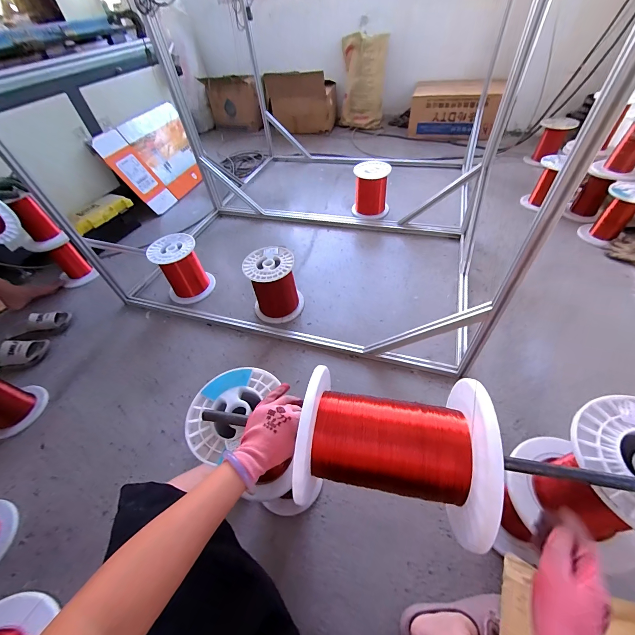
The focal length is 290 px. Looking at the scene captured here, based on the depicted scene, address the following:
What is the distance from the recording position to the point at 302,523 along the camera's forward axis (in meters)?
0.738

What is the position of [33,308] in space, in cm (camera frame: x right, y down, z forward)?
(-133.6, -4.4, 137.0)

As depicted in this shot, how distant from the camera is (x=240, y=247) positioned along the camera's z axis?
5.035 ft

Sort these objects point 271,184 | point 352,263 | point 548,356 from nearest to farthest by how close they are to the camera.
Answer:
point 548,356 < point 352,263 < point 271,184

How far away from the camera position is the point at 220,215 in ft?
5.596

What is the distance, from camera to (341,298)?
1.245m

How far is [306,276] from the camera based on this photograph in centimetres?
135.1

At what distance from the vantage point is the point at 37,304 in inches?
54.75

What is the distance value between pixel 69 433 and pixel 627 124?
249.7cm

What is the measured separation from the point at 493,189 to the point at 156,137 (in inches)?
84.77

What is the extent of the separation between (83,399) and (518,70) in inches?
73.50

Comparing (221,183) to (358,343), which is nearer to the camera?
(358,343)

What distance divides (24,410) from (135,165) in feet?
4.627

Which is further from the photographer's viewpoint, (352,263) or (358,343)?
(352,263)

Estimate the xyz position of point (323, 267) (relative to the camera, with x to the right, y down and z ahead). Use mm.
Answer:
(31, -242, 1400)

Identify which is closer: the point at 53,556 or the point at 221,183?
the point at 53,556

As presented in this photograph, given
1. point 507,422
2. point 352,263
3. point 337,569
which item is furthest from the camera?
point 352,263

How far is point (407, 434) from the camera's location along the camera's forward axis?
1.251 ft

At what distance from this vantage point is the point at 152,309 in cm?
130.3

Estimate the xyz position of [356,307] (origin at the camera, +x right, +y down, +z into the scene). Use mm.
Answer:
(162, -41, 1207)

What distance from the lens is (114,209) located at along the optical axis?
1.566m

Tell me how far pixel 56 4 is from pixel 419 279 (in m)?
2.418

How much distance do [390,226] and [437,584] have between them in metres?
1.401
